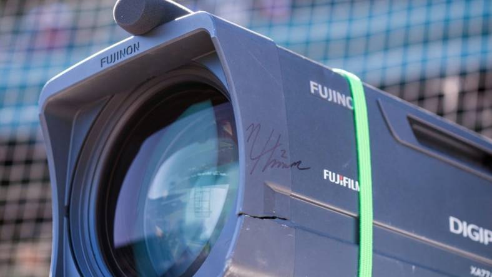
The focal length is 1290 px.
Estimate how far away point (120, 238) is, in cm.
118.9
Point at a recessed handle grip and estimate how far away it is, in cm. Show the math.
Position in the image: (437, 138)
Edges: (378, 102), (491, 165)
Size in pixels = sqrt((491 - 378)**2 + (165 - 102)**2) = 129 px
Physical size ~ 12.5 cm
Depth = focal length * physical size / size in pixels = 1290 * 12.5 / 129 = 125.0 cm
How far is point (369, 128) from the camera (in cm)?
114.1
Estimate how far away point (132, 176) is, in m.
1.22
